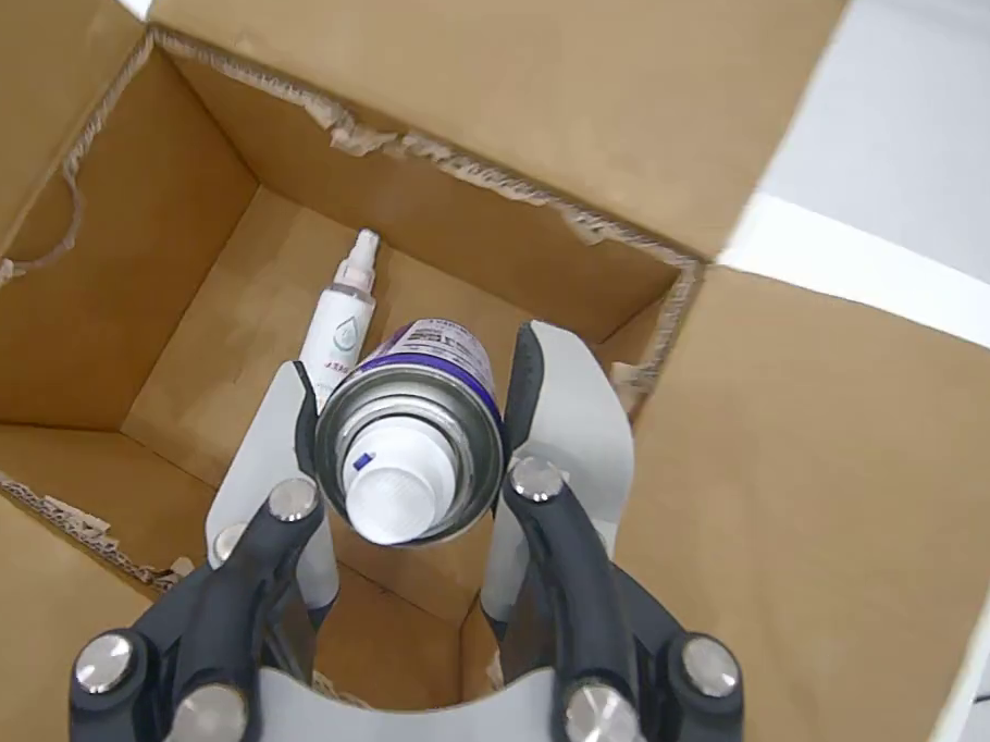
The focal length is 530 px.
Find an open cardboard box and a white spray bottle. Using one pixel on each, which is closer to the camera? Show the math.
Open cardboard box: pixel (0, 281), depth ≈ 26.1 cm
White spray bottle: pixel (344, 313), depth ≈ 35.7 cm
Comparison: 26.1 < 35.7
Closer to the camera: open cardboard box
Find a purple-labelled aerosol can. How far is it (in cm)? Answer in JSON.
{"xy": [415, 442], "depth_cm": 9.8}
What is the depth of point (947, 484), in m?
0.179
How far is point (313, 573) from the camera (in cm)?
8.8
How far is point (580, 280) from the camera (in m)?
0.290
